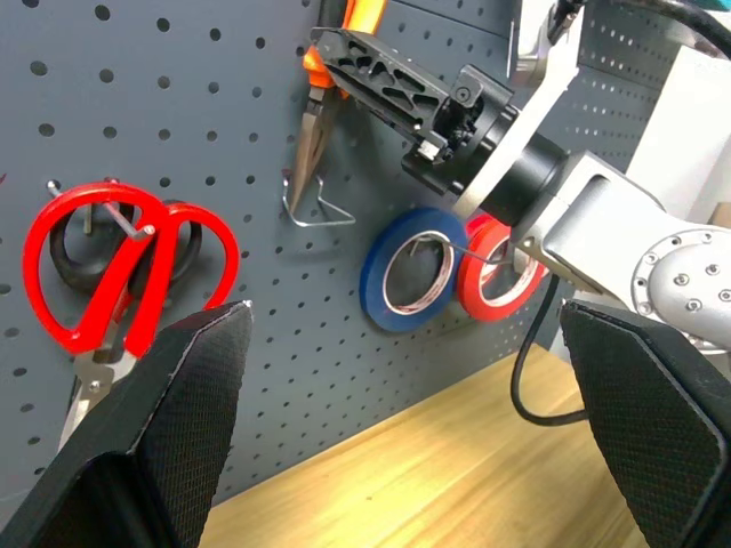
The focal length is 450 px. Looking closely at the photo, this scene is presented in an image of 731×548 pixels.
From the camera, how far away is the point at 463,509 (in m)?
0.405

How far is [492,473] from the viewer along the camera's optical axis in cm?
44.6

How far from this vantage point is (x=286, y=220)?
11.67 inches

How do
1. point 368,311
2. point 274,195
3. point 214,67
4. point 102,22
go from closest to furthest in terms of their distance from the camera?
point 102,22, point 214,67, point 274,195, point 368,311

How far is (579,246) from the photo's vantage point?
0.205 metres

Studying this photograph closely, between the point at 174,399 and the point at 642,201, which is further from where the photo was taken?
the point at 642,201

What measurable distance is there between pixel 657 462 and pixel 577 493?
0.454 metres

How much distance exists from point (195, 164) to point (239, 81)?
0.051 meters

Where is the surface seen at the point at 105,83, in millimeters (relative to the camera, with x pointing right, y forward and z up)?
(-118, 204, 89)

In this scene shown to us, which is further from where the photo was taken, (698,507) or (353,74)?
(353,74)

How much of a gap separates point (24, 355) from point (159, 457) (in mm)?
224

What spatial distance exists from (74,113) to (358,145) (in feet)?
0.537

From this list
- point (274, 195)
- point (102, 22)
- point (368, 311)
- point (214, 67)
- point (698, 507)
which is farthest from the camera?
point (368, 311)

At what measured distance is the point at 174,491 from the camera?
0.217 ft

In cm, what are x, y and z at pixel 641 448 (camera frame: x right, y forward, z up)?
(4.7, 7.4, -2.9)

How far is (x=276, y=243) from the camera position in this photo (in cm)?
30.0

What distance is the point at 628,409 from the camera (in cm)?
7.8

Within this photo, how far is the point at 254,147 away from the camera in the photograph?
26.2 cm

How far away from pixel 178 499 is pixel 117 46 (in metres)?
0.209

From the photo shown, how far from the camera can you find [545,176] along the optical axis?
21.5cm

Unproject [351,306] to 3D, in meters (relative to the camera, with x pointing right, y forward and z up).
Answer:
(-0.009, 0.377, -0.026)

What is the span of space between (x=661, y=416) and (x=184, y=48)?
241 millimetres

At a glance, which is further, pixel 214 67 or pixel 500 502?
pixel 500 502
